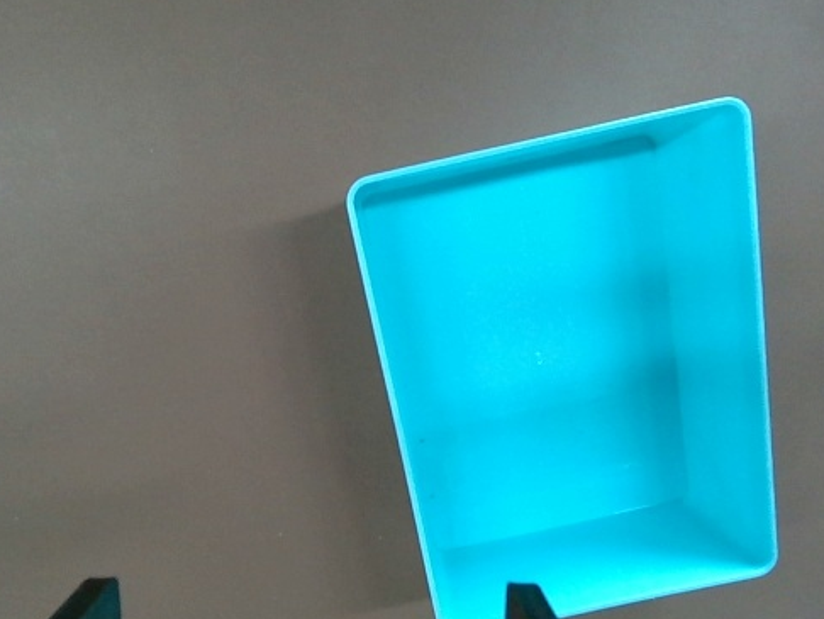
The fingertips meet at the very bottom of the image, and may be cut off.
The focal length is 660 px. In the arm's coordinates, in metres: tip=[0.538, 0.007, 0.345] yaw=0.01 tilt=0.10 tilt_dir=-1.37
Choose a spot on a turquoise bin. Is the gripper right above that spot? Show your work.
Turquoise bin: pixel (563, 284)
Spot straight below the gripper: (334, 340)
Offset right in the image: about 0.175 m
Offset up in the image: about 0.041 m
Image right, in the arm's axes = (cos(yaw), sin(yaw)) = (cos(0.01), sin(0.01)) = (1.000, 0.010)
Image up, in the arm's axes = (-sin(yaw), cos(yaw)) = (-0.010, 1.000)
Move = offset right * image right + offset up * image up = 0.175 * (1.000, 0.010) + 0.041 * (-0.010, 1.000) = (0.175, 0.043) m
New position = tip + move = (0.538, 0.007) + (0.175, 0.043) = (0.713, 0.050) m
Distance to move = sqrt(0.175^2 + 0.043^2) = 0.180 m
Lined up (within 0.02 m)? 0.180 >= 0.02, so no
